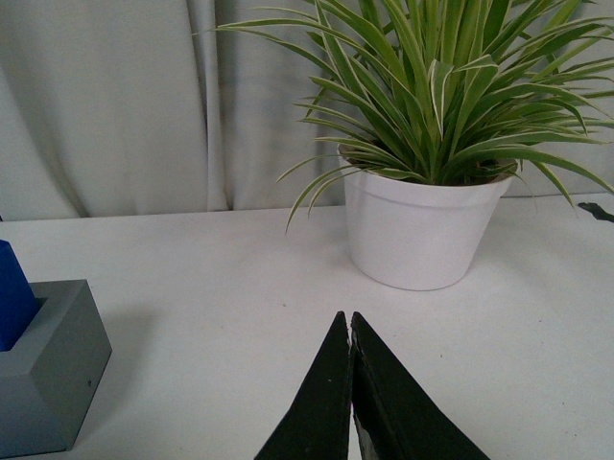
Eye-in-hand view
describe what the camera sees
A leafy green plant in a white pot sits on a white surface in front of a pale curtain, with a grey block holding something blue at the left edge and dark gripper jaws at the bottom.

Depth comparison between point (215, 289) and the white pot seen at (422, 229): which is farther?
point (215, 289)

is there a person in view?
No, nobody in view.

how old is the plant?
Can't tell from the photo.

